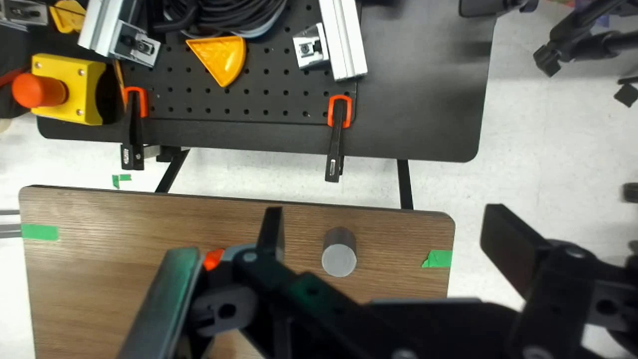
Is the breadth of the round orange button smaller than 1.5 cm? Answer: No
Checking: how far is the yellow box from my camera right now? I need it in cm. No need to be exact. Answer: About 47 cm
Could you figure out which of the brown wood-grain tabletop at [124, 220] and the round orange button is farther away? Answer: The brown wood-grain tabletop
